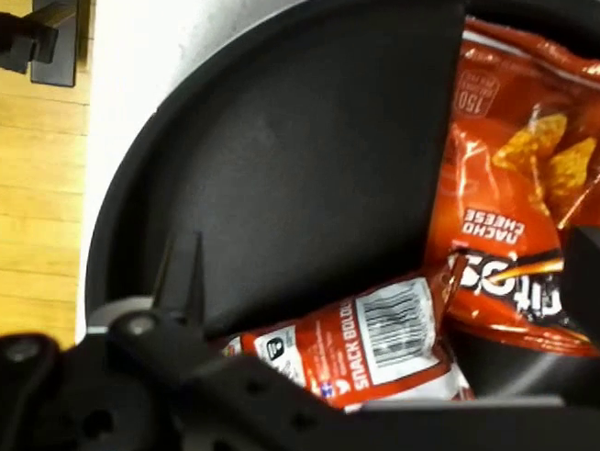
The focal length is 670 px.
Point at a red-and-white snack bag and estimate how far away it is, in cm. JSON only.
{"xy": [363, 351], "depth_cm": 30.4}
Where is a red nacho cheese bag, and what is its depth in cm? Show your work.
Pixel: (571, 153)
Edges: (532, 347), (594, 60)
Size in pixels = sqrt((594 - 532)^2 + (347 - 60)^2) = 294 px
Physical size ≈ 13.2 cm
Depth = focal length * physical size / size in pixels = 670 * 13.2 / 294 = 30.1 cm
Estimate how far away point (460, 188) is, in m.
0.302
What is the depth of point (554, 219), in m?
0.293
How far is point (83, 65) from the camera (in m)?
1.197
